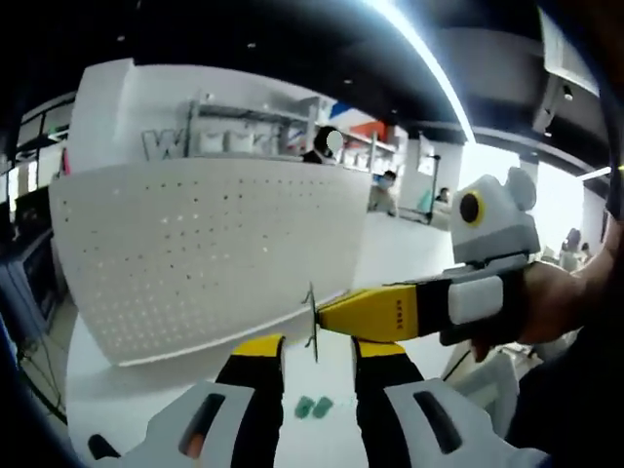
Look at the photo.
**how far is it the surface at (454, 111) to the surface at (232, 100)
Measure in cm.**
approx 411.2 cm

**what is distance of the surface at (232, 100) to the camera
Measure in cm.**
Looks like 224.5 cm.

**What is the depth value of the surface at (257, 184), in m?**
The depth is 0.341 m.

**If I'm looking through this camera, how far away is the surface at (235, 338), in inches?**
15.8 in from the camera.

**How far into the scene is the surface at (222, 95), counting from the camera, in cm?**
The camera is 211.9 cm from the surface at (222, 95).

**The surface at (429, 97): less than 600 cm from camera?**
yes

